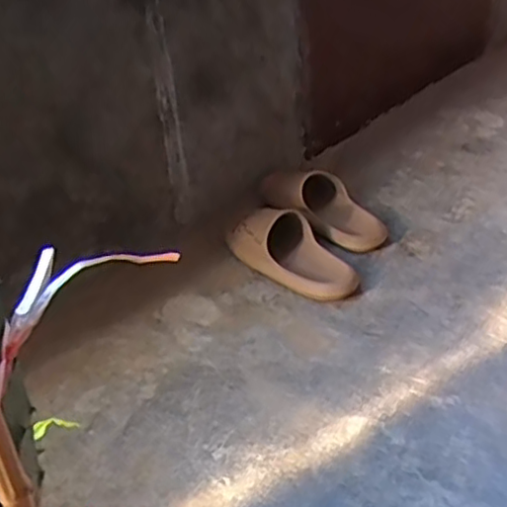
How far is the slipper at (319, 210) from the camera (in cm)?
121.1
